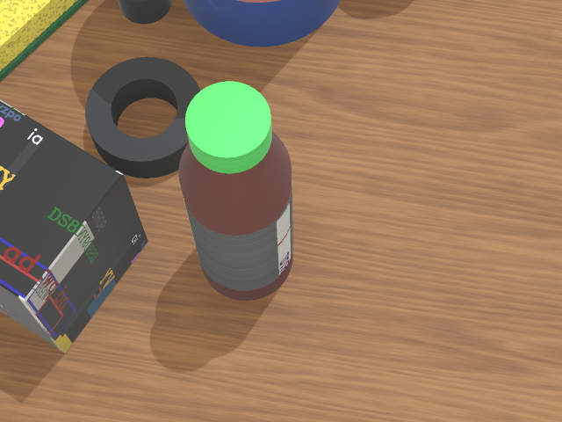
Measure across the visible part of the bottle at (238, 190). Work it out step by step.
Physical size ≈ 4.2 cm
Edges: (183, 193), (292, 188)
Size in the image = sqrt((292 - 183)^2 + (193 - 188)^2) = 109 px
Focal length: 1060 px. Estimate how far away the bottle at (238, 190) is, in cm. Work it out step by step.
Distance from the camera = focal length * physical size / size in the image = 1060 * 4.2 / 109 = 40.8 cm
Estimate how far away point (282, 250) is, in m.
0.45
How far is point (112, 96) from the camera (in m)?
0.51
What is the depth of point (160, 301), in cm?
49.0
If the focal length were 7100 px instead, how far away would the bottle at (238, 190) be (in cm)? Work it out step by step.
Distance from the camera = focal length * physical size / size in the image = 7100 * 4.2 / 109 = 273.6 cm
